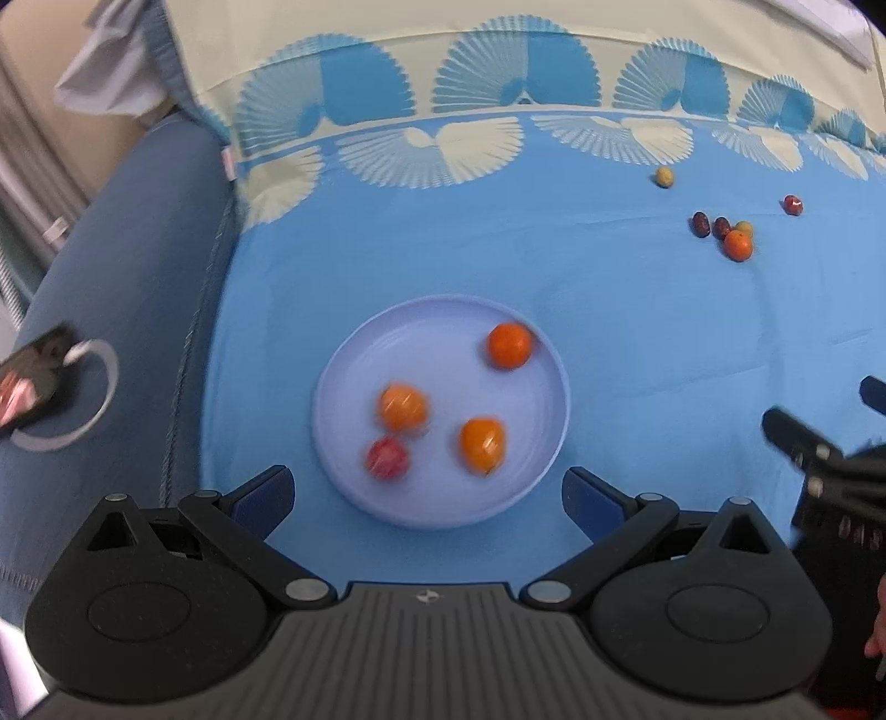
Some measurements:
1. Does moving the blue cushion at (122, 266) to the image centre require increasing its x-coordinate?
yes
2. Which side border of the image, right or left, has more space between it and the blue cloth at (609, 344)?
left
